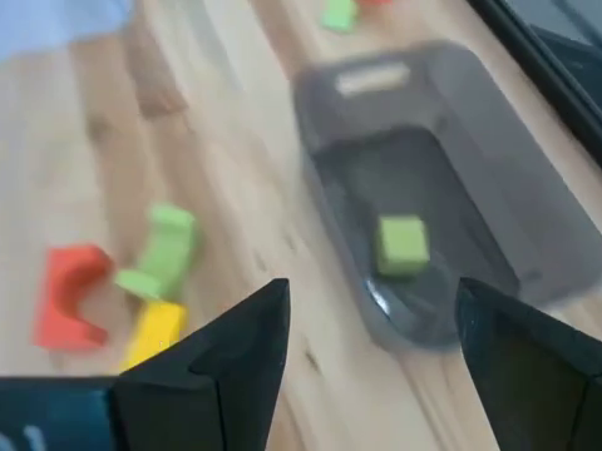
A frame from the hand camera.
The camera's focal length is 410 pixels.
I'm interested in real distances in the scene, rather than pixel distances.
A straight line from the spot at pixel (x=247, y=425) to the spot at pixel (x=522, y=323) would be 54 mm long.
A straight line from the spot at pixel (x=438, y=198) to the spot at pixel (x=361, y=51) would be 171 mm long.
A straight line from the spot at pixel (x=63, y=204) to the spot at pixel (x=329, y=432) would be 249 mm long.
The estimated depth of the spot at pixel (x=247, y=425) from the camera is 74 mm.
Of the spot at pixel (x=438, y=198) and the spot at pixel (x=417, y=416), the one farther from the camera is the spot at pixel (x=438, y=198).
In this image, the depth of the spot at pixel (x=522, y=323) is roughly 73 mm.
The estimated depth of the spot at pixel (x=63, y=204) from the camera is 314 mm.
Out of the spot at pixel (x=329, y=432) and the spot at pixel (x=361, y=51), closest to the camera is the spot at pixel (x=329, y=432).
